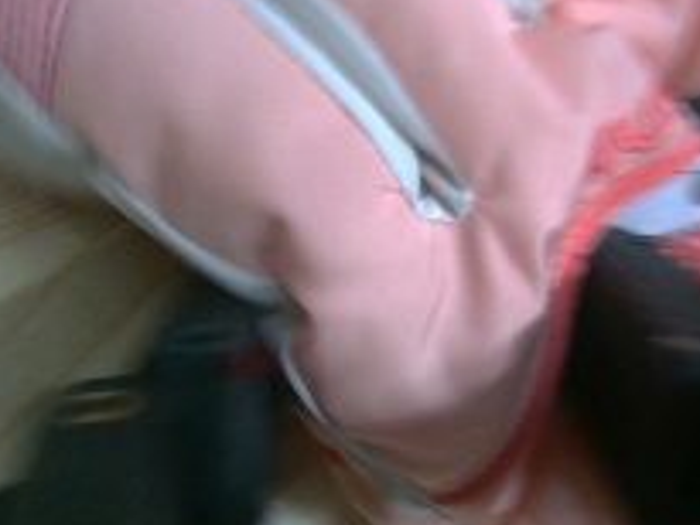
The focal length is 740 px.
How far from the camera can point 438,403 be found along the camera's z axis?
79 mm

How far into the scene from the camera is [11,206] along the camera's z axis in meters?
0.103

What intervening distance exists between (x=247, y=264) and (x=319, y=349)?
12 millimetres

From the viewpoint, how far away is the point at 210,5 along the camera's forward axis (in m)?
0.071

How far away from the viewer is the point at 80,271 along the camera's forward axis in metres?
0.105

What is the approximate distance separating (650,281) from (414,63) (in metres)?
0.033

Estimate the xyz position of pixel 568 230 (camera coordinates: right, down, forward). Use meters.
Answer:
(0.024, -0.004, 0.081)

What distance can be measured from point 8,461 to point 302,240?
0.051 metres

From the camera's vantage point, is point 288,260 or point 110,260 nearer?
point 288,260

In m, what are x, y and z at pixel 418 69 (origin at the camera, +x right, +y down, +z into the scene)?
(0.007, -0.020, 0.075)

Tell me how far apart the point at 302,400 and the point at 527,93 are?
4.3 cm

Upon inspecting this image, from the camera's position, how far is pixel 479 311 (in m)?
0.078

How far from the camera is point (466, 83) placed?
2.98 inches

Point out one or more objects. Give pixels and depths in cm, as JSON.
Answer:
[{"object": "bunched pink fabric", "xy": [319, 138], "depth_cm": 7.3}]

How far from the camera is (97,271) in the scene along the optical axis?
0.348ft

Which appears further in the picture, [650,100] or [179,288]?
[179,288]

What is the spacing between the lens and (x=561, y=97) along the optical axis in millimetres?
78
